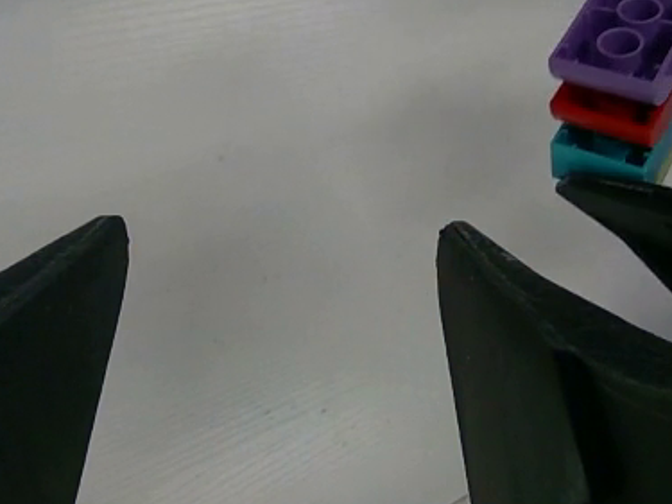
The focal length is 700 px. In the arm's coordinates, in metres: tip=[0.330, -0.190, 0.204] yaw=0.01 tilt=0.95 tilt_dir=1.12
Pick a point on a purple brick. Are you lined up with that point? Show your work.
Purple brick: at (635, 34)
Where the gripper would land, going straight down: (72, 169)
Error right in the picture ≈ 0.117 m
Error up in the picture ≈ 0.048 m
Picture right, in the arm's axes = (cos(yaw), sin(yaw)) = (cos(0.01), sin(0.01)) = (1.000, 0.010)
Picture up, in the arm's axes = (-sin(yaw), cos(yaw)) = (-0.010, 1.000)
Move = error right × picture right + error up × picture up = 0.117 × (1.000, 0.010) + 0.048 × (-0.010, 1.000) = (0.117, 0.049) m
New position = tip + move = (0.330, -0.190) + (0.117, 0.049) = (0.447, -0.141) m
Distance to move = √(0.117² + 0.049²) = 0.127 m
Lined up (within 0.02 m)? 0.127 ≥ 0.02, so no
